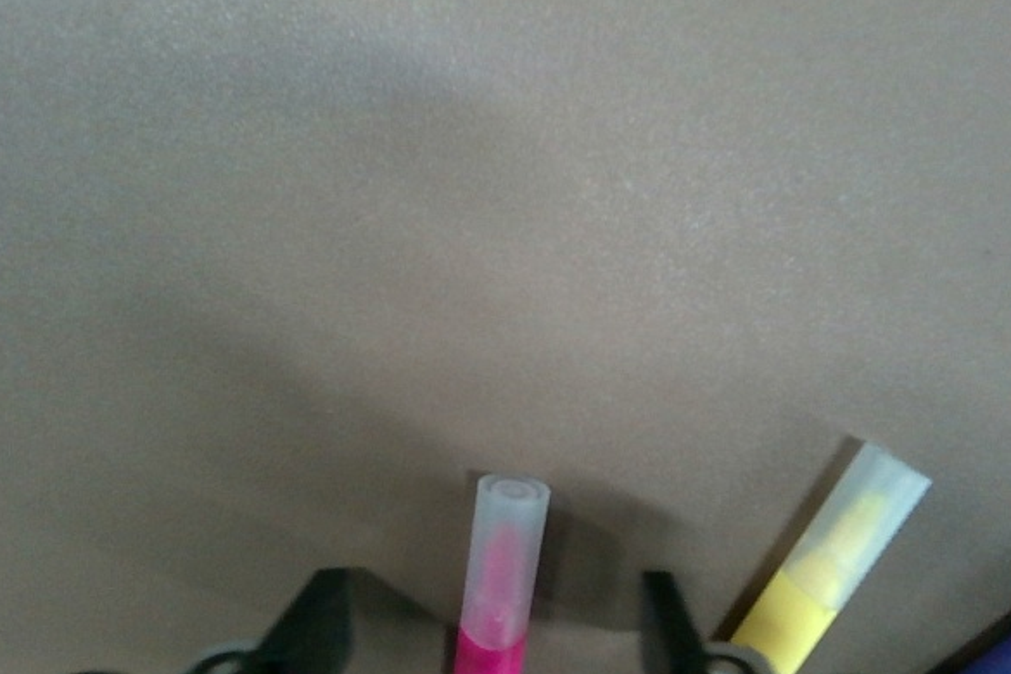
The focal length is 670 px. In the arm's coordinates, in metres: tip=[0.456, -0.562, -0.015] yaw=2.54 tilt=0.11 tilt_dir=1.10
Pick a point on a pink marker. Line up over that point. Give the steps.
Pink marker: pixel (510, 505)
Spot straight below the gripper: (494, 627)
Error right in the image ≈ 0.005 m
Error up in the image ≈ 0.039 m
Image right, in the arm's axes = (cos(yaw), sin(yaw)) = (cos(2.54), sin(2.54)) = (-0.824, 0.566)
Image up, in the arm's axes = (-sin(yaw), cos(yaw)) = (-0.566, -0.824)
Move = error right × image right + error up × image up = 0.005 × (-0.824, 0.566) + 0.039 × (-0.566, -0.824) = (-0.026, -0.029) m
Goal = tip + move = (0.456, -0.562) + (-0.026, -0.029) = (0.430, -0.591) m
Distance to move = √((-0.026)² + (-0.029)²) = 0.039 m
Lined up already (within 0.02 m)? 0.039 ≥ 0.02, so no
